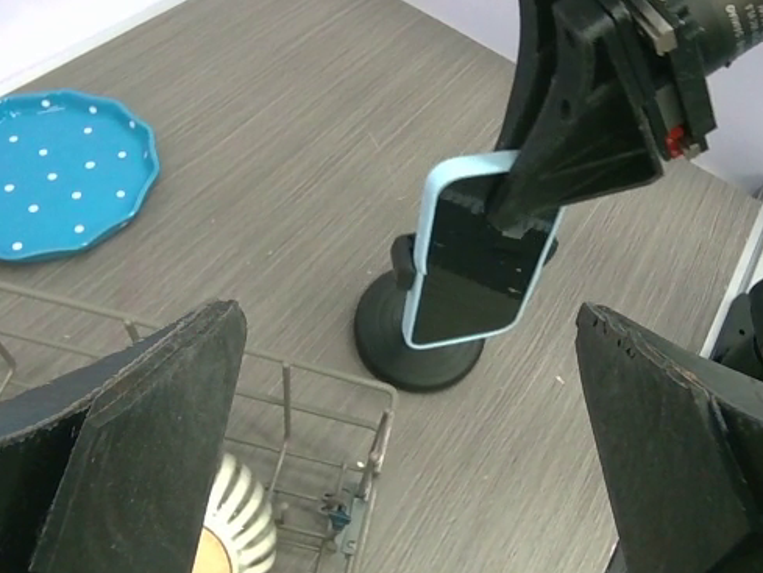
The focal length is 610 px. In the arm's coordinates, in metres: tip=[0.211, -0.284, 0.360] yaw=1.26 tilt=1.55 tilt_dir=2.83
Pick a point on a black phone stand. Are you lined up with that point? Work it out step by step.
Black phone stand: pixel (418, 370)
Going straight down, the gripper lands at: (347, 548)
Gap right in the picture ≈ 0.050 m
Gap up in the picture ≈ 0.144 m
Picture right, in the arm's axes = (cos(yaw), sin(yaw)) = (cos(1.26), sin(1.26)) = (0.306, 0.952)
Picture up, in the arm's axes = (-sin(yaw), cos(yaw)) = (-0.952, 0.306)
Move = gap right · picture right + gap up · picture up = 0.050 · (0.306, 0.952) + 0.144 · (-0.952, 0.306) = (-0.122, 0.092) m
Goal = tip + move = (0.211, -0.284) + (-0.122, 0.092) = (0.089, -0.192) m
Distance to move = √((-0.122)² + 0.092²) = 0.153 m
Lined up (within 0.02 m)? 0.153 ≥ 0.02, so no
